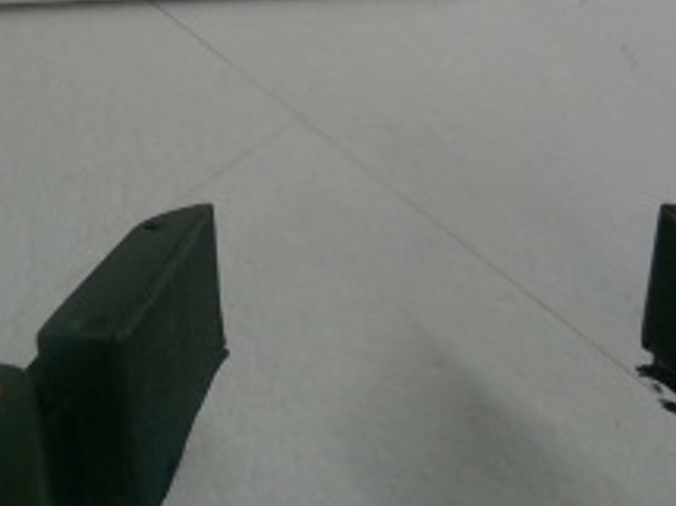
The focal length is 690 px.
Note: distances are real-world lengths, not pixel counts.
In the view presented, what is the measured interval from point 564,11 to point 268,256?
12.3cm

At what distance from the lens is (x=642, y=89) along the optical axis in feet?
0.605

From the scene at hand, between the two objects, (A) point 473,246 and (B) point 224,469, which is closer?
(B) point 224,469

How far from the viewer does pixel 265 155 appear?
168mm

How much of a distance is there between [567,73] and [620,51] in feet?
0.067

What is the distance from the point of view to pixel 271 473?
0.421 feet

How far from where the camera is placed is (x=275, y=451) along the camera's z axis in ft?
0.428

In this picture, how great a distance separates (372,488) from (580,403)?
0.045 m

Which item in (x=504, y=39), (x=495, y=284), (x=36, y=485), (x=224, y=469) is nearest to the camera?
(x=36, y=485)

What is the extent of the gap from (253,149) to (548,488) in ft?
0.330

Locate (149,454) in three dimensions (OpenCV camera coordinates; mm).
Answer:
(-20, 21, 75)

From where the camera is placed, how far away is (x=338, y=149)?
0.557 feet

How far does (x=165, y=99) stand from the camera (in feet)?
0.581

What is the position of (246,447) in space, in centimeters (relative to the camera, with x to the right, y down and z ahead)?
(-1.7, 3.6, 13.1)

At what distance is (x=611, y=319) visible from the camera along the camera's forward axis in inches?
5.76

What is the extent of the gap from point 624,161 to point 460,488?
0.308ft

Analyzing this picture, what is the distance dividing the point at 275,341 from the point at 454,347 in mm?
37

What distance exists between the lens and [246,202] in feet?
0.527

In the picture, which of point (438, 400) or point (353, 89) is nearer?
point (438, 400)

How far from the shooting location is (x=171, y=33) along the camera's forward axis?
191 millimetres

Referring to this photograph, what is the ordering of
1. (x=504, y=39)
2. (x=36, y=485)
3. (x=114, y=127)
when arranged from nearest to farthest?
(x=36, y=485) < (x=114, y=127) < (x=504, y=39)

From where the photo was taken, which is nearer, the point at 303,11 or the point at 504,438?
the point at 504,438

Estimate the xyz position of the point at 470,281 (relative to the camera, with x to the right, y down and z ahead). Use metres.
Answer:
(0.029, 0.006, 0.151)
